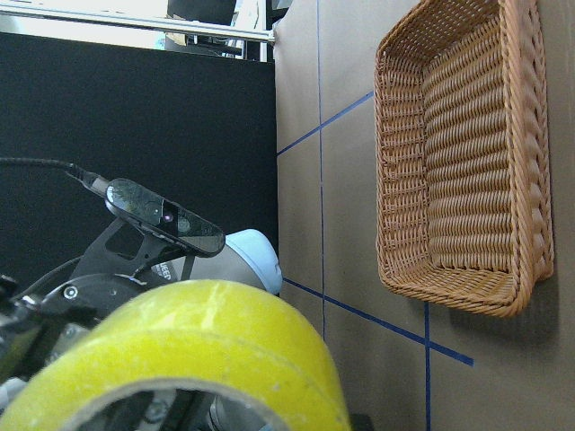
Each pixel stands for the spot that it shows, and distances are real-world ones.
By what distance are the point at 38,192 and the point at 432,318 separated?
42.59 inches

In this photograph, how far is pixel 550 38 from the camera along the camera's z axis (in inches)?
15.40

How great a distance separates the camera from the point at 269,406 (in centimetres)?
10.7

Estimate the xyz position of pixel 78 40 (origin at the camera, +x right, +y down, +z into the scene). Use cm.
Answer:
(-62.2, -51.4, 122.7)

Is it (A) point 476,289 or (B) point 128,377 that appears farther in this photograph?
(A) point 476,289

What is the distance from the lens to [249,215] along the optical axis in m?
1.337

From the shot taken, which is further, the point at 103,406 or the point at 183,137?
the point at 183,137

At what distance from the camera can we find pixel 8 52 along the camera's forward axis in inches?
46.00

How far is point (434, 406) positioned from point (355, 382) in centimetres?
25.7

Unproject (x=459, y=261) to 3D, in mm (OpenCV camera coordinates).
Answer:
(205, 57, 498)

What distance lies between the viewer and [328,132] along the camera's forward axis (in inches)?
36.76

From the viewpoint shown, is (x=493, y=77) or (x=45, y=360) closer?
(x=45, y=360)

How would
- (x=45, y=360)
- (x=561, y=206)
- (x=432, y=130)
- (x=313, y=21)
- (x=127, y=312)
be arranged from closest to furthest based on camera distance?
(x=127, y=312) → (x=45, y=360) → (x=561, y=206) → (x=432, y=130) → (x=313, y=21)

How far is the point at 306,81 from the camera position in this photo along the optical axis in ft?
3.528

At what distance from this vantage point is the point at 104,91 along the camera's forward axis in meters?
1.237

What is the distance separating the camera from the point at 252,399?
0.108 meters

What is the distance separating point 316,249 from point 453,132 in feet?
1.803

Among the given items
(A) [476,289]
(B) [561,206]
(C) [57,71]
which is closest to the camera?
(B) [561,206]

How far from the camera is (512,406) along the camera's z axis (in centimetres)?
43.8

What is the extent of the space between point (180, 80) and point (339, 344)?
0.930 meters

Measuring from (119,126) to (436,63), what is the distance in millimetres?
992

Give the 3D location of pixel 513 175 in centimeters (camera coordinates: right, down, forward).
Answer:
(19.0, -3.3, 35.1)

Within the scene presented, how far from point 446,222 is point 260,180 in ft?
2.919
